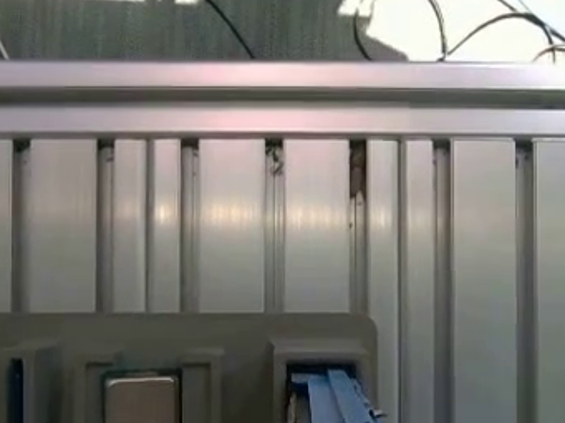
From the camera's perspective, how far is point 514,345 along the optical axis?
30.6 cm

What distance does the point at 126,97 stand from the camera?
32.5 cm

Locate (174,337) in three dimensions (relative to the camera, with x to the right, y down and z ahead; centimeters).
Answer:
(-4.9, 5.7, 29.7)

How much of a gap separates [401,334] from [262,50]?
0.957 meters

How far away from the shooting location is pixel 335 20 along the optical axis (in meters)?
1.202

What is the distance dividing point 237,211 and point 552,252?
0.152 metres

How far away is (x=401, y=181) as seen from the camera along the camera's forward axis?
316mm

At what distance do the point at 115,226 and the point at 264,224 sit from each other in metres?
0.071

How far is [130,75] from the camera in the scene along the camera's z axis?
12.67 inches

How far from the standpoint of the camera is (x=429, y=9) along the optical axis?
120.4 cm

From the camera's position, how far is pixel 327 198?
0.315m

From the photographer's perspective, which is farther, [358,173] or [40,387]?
[358,173]

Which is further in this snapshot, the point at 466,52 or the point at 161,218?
the point at 466,52

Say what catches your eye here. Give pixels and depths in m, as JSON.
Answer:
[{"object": "small silver chip", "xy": [141, 412], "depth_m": 0.284}]

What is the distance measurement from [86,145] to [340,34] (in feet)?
3.100

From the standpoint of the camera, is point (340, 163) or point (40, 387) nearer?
point (40, 387)

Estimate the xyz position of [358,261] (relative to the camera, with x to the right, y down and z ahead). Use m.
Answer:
(0.037, 0.024, 0.314)

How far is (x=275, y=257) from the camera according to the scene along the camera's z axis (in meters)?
0.313
